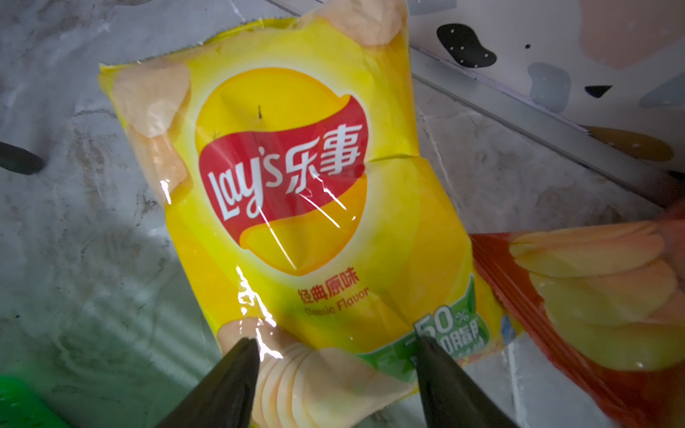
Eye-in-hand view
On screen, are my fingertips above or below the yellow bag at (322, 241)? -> below
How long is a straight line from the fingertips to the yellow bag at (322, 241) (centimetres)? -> 4.1
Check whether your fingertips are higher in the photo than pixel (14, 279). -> no
